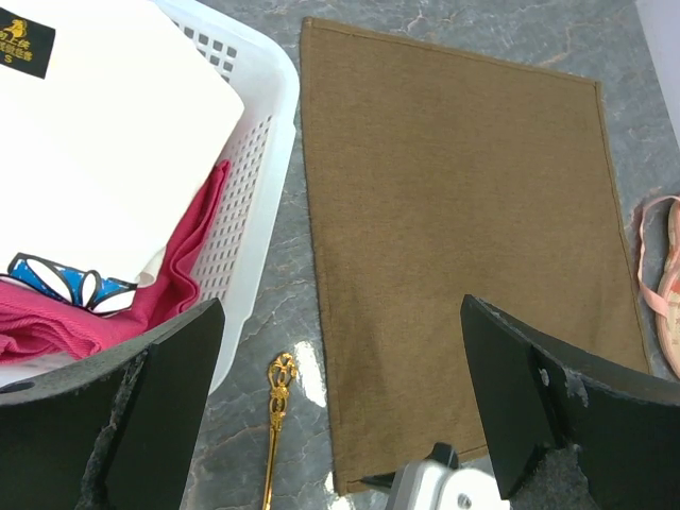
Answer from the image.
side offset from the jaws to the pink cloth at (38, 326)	Left 17.7 cm.
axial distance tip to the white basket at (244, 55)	23.1 cm.
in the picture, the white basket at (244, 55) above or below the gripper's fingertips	Above.
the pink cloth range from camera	23.9 cm.
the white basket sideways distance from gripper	Left 7.3 cm.
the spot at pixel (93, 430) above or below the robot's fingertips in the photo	Below.
